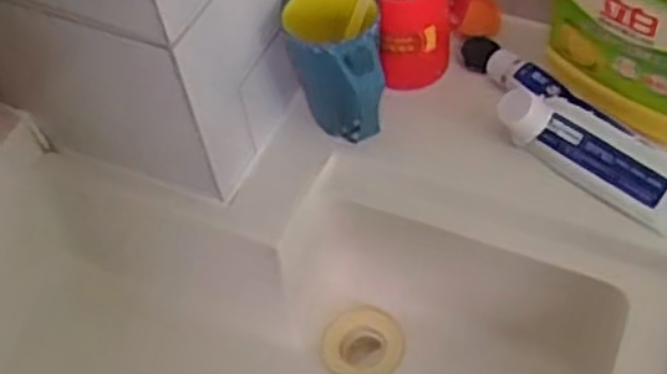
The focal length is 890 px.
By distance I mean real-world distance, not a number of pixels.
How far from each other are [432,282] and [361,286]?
66mm

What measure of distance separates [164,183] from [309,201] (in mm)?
118

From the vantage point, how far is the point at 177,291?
774 mm

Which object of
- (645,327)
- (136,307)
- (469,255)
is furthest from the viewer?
(136,307)

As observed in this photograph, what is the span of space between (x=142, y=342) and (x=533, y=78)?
0.40 meters

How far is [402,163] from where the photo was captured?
71.9 centimetres

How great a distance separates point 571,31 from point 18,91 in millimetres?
444

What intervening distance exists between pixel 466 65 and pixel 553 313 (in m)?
0.24

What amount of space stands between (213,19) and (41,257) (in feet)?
0.82

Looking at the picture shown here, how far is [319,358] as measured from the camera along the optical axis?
30.47 inches

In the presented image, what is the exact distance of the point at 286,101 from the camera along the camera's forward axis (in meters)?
0.75

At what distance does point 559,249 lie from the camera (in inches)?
26.23

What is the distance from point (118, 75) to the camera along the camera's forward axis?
0.63 metres

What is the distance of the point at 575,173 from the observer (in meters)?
0.69

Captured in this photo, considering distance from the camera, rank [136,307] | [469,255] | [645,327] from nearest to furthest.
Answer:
[645,327]
[469,255]
[136,307]

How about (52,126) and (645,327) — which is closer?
(645,327)

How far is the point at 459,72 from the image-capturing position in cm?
77.6

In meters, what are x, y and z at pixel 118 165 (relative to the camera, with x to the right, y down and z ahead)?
(-0.178, -0.018, 0.745)

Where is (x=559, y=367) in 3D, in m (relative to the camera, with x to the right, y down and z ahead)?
(0.181, 0.145, 0.708)

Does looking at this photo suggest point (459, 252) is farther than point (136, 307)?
No

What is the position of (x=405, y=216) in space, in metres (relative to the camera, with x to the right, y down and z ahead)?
(0.057, 0.024, 0.707)

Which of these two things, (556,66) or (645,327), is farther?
(556,66)

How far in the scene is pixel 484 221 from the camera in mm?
688
